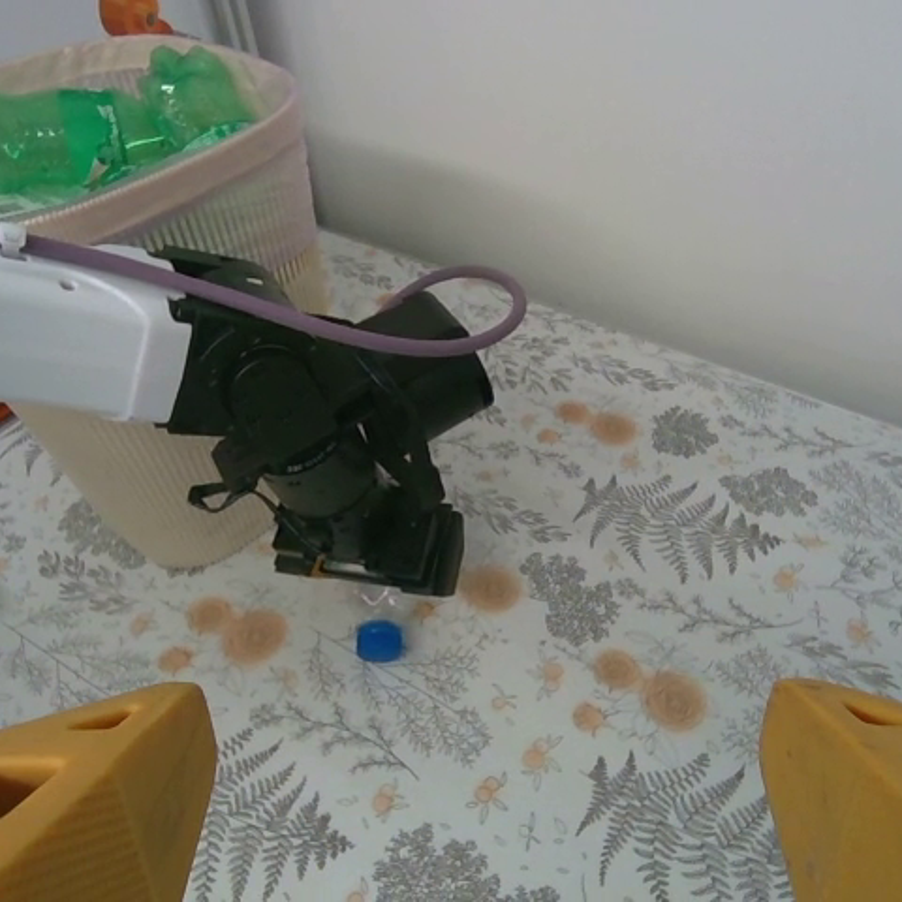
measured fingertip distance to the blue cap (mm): 412
